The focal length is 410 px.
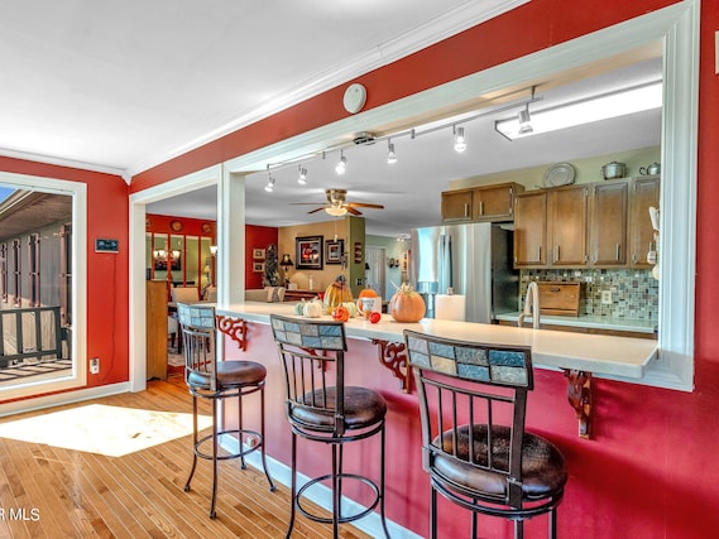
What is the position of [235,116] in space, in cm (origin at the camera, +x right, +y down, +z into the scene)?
(-86, -107, 290)

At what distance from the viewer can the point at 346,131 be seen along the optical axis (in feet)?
7.19

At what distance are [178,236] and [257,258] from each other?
1916 mm

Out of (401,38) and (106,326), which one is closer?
(401,38)

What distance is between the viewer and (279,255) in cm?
1025

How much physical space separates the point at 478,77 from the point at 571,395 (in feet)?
4.18

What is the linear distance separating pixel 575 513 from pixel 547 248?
9.68 ft

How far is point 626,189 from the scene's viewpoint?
3.46 meters

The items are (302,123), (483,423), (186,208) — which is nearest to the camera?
(483,423)

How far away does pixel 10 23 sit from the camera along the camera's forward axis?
72.8 inches

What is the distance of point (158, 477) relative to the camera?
259cm

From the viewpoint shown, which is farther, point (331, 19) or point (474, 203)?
point (474, 203)

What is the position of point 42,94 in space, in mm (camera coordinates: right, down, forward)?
(-1940, -1077, 2589)

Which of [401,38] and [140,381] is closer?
[401,38]

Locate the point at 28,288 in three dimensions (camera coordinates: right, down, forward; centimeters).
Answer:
(-355, 20, 454)

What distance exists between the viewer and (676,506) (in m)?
1.22

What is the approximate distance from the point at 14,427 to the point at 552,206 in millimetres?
5117

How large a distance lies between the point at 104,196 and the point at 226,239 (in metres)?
2.21

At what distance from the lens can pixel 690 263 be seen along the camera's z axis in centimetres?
118

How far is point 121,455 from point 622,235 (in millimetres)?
4326

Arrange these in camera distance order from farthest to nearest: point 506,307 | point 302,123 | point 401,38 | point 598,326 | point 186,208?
point 186,208
point 506,307
point 598,326
point 302,123
point 401,38

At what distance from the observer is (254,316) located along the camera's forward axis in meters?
2.38

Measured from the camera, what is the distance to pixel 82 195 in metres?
4.23
